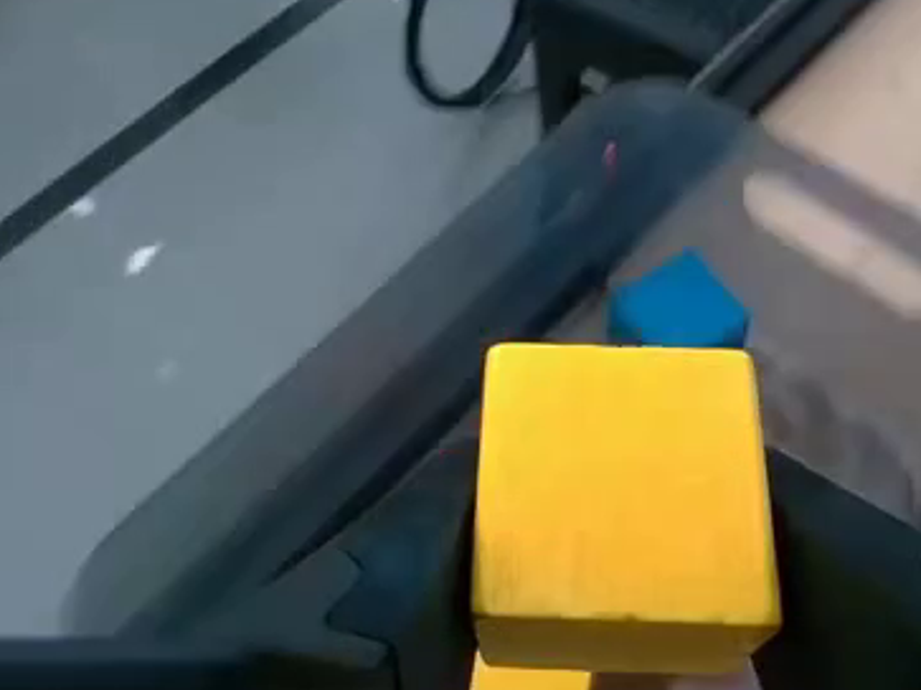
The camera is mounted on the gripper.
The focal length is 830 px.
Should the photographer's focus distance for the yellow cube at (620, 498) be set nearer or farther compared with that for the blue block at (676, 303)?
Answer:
Nearer
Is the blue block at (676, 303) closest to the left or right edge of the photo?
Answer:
Right
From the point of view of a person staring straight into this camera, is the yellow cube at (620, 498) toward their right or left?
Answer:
Left
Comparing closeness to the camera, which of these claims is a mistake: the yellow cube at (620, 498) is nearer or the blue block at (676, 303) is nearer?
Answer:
The blue block is nearer
